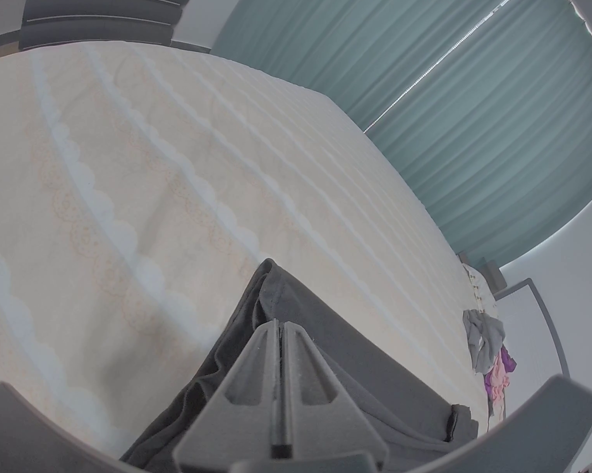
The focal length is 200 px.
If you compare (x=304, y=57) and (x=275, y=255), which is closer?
(x=275, y=255)

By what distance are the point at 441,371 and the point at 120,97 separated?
0.61m

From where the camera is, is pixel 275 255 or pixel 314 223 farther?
pixel 314 223

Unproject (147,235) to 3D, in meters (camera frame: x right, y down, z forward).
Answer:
(-0.094, 0.000, 0.108)

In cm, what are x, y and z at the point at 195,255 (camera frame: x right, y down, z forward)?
(-6.8, 1.4, 12.6)

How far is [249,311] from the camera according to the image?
13.4 cm

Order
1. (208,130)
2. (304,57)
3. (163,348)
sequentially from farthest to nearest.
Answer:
(304,57) → (208,130) → (163,348)

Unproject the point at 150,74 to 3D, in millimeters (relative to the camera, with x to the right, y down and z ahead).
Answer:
(-190, -214, 175)

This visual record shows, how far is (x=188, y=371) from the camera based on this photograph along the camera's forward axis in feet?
0.30

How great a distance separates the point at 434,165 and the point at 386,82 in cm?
68.5

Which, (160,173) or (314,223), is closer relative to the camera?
(160,173)

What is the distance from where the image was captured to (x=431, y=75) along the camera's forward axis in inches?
37.79

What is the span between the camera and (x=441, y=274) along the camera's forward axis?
0.58 meters

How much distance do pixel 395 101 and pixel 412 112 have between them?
147mm

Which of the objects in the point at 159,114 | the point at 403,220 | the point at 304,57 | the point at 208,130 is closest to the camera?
the point at 159,114

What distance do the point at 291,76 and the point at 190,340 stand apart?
6.079 ft

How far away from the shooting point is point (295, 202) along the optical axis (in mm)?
234

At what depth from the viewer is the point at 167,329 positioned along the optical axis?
0.309ft

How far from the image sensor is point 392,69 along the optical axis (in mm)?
1052

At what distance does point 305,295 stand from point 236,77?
451 millimetres

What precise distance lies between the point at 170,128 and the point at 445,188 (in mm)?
1732

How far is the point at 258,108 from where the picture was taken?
0.32 metres

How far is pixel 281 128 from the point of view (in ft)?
1.07
